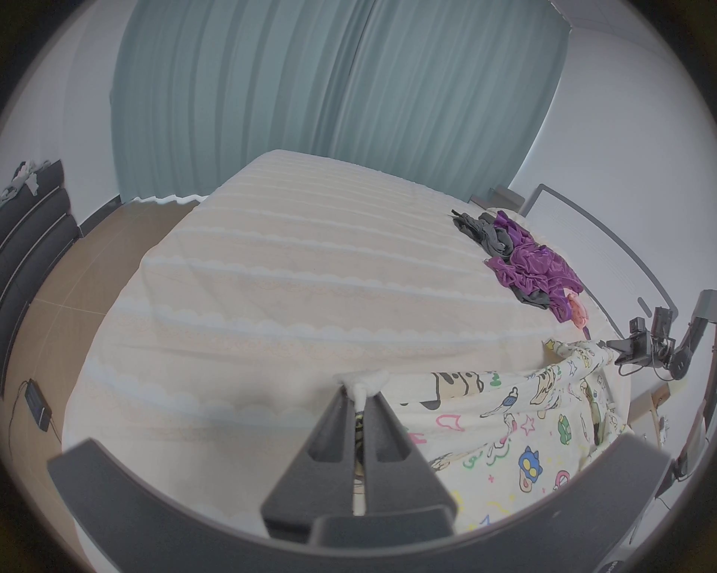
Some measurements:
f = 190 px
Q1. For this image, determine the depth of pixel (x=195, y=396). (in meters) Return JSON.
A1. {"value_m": 0.106}

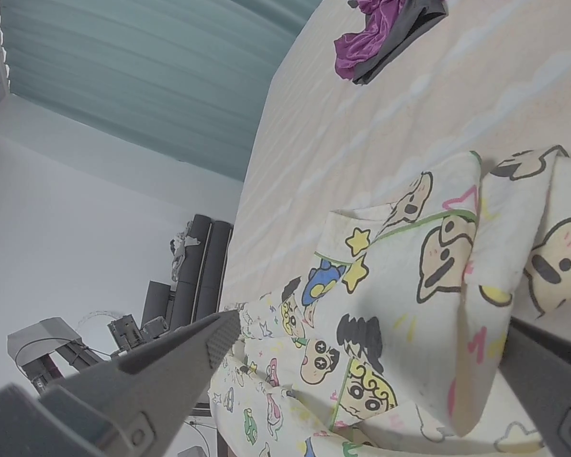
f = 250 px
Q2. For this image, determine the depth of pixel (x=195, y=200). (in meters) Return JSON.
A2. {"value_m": 2.172}

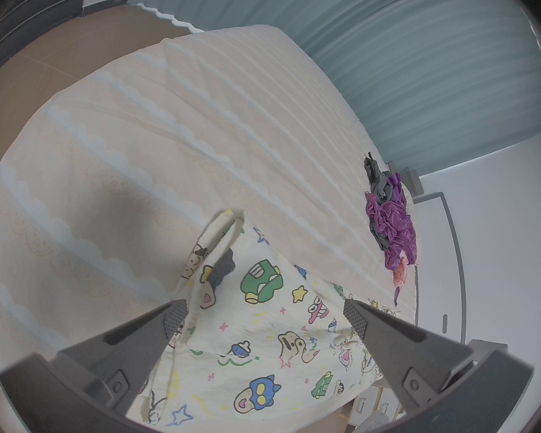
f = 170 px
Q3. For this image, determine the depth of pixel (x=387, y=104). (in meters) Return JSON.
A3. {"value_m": 1.053}

